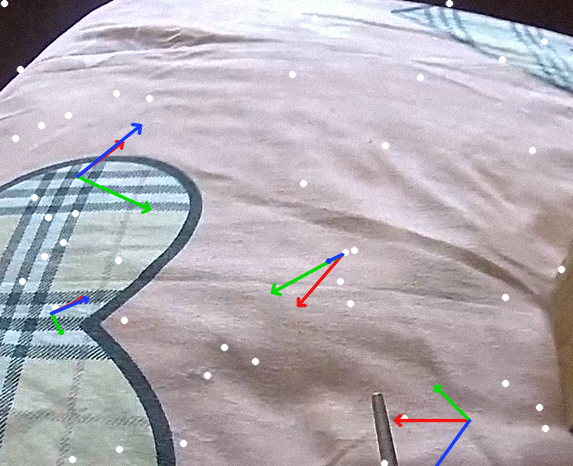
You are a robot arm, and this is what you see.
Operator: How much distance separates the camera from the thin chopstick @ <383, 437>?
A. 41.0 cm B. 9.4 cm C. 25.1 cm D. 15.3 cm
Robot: D. 15.3 cm
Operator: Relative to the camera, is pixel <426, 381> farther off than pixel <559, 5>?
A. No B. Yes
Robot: A. No
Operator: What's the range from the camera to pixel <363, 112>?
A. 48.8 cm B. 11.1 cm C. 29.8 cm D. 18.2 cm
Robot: C. 29.8 cm
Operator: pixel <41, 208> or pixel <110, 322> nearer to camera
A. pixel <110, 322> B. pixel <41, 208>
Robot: A. pixel <110, 322>
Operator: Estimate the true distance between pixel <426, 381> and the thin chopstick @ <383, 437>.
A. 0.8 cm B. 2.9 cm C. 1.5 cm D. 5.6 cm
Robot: B. 2.9 cm
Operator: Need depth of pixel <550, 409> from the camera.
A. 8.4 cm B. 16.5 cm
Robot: B. 16.5 cm
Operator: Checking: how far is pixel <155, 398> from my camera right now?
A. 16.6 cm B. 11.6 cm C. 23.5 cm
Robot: A. 16.6 cm
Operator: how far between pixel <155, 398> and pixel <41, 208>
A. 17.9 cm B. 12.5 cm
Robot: B. 12.5 cm
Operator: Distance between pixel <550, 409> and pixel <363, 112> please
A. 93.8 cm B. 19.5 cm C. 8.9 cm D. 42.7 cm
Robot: B. 19.5 cm
